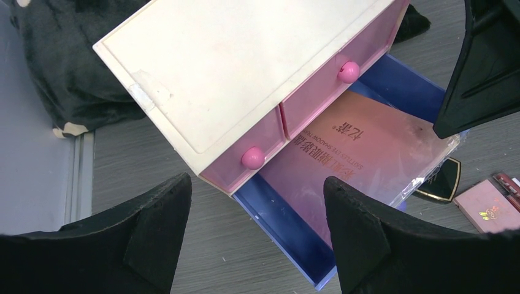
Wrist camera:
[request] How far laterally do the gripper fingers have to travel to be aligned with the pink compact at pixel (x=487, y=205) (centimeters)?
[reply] Roughly 30.0 cm to the right.
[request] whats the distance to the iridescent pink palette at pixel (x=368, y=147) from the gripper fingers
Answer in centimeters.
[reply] I estimate 15.4 cm.
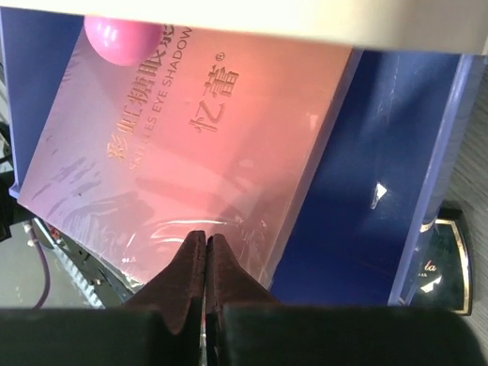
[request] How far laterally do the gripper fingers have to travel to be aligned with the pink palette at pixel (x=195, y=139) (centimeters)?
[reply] Roughly 0.4 cm to the left.
